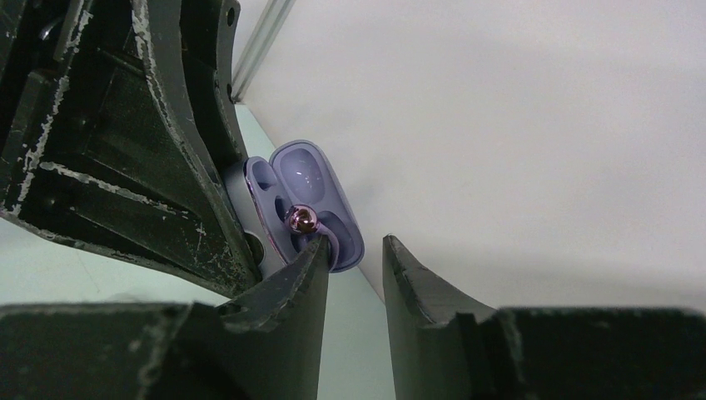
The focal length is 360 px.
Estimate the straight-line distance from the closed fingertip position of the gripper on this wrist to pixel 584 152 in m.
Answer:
0.446

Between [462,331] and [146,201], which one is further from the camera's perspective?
[146,201]

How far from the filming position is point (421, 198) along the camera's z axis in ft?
1.986

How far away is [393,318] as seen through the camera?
0.108 metres

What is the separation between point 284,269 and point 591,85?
50.6 cm

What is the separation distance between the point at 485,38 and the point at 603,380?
1.864 feet

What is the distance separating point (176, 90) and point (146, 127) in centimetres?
1.6

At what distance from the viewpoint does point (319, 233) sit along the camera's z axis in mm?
142

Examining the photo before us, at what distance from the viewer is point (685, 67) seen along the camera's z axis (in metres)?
0.406

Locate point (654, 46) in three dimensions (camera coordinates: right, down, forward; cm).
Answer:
(35.1, -18.2, 41.7)

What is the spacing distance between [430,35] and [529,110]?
0.192m

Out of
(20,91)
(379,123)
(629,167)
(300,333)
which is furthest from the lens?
(379,123)

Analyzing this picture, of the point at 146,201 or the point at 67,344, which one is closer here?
the point at 67,344

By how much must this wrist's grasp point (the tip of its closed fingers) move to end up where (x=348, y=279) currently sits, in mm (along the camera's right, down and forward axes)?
(-13, 126, 507)

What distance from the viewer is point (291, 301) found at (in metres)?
0.080

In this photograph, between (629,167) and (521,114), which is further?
(521,114)

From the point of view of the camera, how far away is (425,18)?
21.89 inches

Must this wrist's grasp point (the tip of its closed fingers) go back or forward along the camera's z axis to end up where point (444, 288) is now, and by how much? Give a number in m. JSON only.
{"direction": "back", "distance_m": 0.059}

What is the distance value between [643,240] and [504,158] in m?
0.199

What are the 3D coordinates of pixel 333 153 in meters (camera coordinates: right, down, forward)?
(-0.044, -0.092, 0.694)

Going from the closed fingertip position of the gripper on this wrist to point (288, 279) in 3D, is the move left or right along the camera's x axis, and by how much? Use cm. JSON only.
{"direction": "left", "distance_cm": 1.8}

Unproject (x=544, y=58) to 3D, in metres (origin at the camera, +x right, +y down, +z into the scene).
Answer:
(0.253, -0.192, 0.478)

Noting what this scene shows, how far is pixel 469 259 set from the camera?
22.64 inches

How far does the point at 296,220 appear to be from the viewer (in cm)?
13.7

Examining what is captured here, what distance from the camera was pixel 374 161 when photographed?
64.6cm

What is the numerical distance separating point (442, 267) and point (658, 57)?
0.397 metres

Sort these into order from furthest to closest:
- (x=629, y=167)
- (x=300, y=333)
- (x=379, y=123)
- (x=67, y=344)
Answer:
(x=379, y=123)
(x=629, y=167)
(x=300, y=333)
(x=67, y=344)
